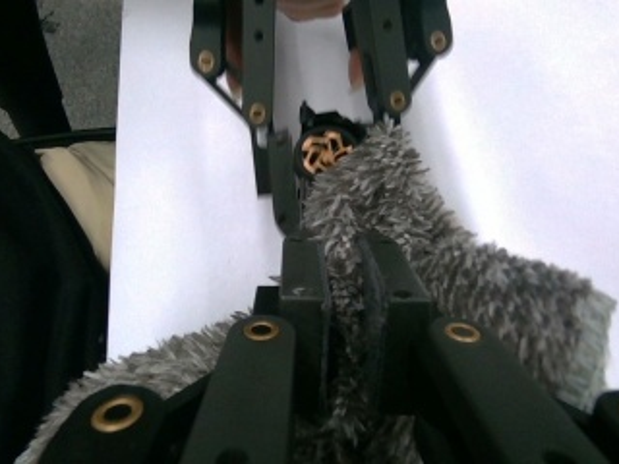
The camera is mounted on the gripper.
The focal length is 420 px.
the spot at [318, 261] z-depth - 8 centimeters
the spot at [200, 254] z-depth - 19 centimeters
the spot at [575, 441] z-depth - 5 centimeters
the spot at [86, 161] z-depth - 32 centimeters
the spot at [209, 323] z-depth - 18 centimeters
